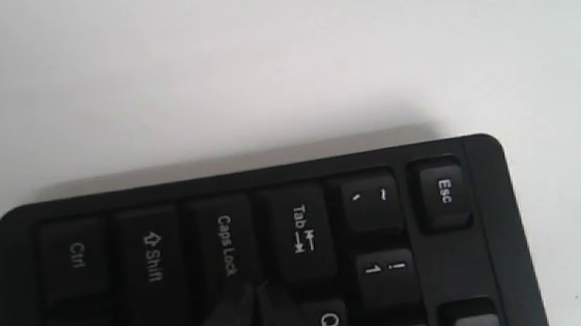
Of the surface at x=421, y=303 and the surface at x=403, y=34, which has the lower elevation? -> the surface at x=403, y=34
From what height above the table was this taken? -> 15.3cm
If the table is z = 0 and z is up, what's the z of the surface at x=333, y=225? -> 2.1cm
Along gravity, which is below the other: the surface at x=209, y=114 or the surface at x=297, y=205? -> the surface at x=209, y=114
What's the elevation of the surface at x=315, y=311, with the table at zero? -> 2.2cm
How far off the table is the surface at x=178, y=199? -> 1.8cm
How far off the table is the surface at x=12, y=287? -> 1.5cm
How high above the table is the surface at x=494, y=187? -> 2.1cm
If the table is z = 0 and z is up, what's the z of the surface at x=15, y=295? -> 1.5cm
